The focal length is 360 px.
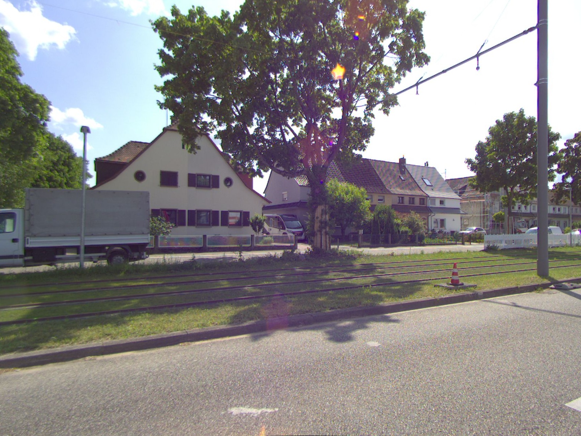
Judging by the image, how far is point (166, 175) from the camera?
27535 mm

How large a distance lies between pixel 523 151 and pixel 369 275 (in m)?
19.1

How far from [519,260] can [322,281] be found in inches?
420

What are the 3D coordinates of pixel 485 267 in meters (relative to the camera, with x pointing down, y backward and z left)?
(1.75, -12.78, -7.19)

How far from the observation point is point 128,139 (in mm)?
30157

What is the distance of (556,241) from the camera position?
27.3 m

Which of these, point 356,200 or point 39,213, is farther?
point 356,200

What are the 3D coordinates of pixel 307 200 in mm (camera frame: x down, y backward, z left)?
(-830, -18028, -892)

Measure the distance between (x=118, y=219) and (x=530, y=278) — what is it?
13545 millimetres

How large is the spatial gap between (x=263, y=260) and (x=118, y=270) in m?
5.10

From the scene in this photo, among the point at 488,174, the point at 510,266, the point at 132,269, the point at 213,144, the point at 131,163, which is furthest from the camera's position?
the point at 213,144

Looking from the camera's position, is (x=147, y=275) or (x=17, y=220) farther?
(x=17, y=220)

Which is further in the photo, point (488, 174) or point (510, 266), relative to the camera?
point (488, 174)

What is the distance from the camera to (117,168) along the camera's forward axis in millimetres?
25889

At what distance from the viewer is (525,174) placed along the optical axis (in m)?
24.4

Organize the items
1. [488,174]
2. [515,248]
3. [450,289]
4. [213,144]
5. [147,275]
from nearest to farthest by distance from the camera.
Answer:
[450,289] < [147,275] < [515,248] < [488,174] < [213,144]

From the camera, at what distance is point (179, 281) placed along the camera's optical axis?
32.8ft

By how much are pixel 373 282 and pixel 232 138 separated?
11.2 metres

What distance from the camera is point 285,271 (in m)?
11.6

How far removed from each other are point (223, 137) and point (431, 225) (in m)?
35.3

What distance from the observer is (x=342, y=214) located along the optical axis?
111ft

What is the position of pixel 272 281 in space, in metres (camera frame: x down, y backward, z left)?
(1.64, -9.66, 0.48)

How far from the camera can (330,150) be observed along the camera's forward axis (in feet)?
60.1
